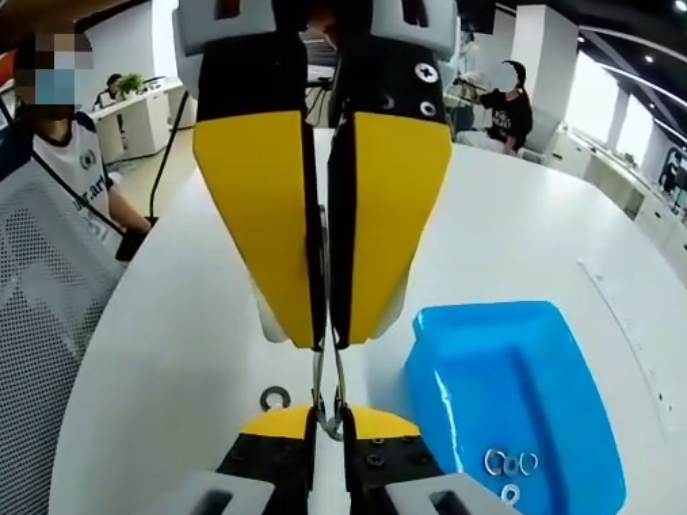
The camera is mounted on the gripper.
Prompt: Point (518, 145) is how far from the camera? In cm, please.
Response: I'd say 165.9 cm.

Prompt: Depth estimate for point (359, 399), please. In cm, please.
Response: I'd estimate 16.6 cm.

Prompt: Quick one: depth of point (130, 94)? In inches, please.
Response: I'd estimate 90.1 in.

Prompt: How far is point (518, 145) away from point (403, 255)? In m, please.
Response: My estimate is 2.179 m.

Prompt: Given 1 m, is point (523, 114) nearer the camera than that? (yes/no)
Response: No.

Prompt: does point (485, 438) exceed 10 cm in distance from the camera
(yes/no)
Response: Yes.

